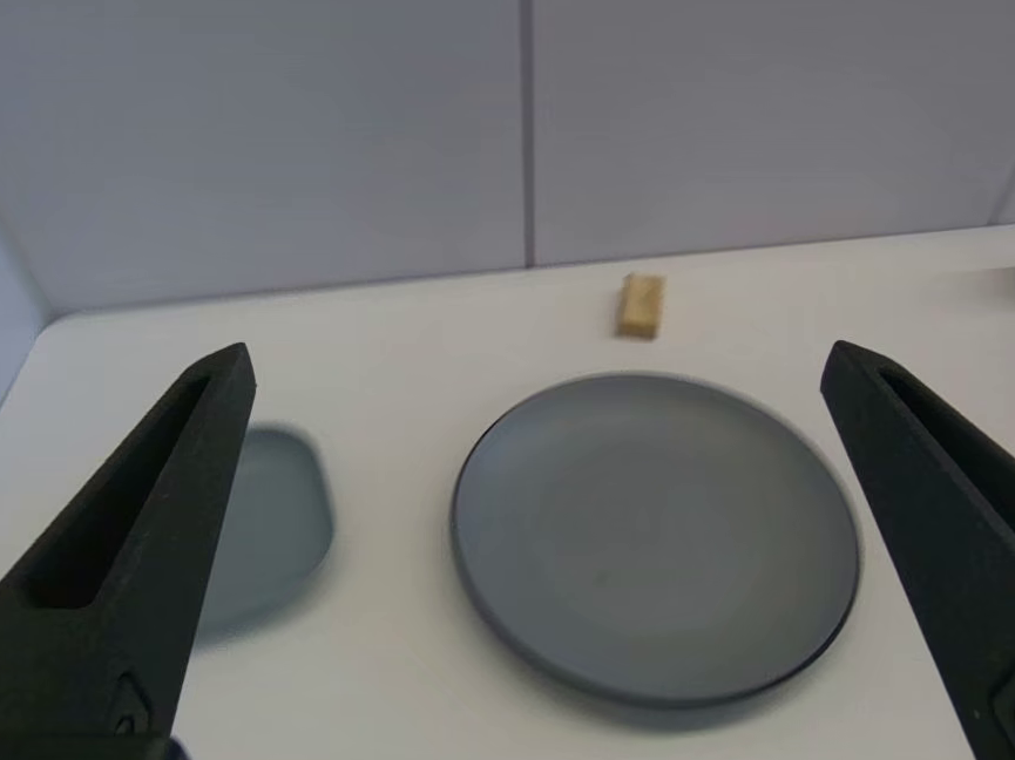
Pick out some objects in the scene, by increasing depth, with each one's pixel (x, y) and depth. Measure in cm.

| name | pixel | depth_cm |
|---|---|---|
| gray round plate | [640, 538] | 43.0 |
| dark gray object | [278, 511] | 46.1 |
| small wooden block | [640, 311] | 56.1 |

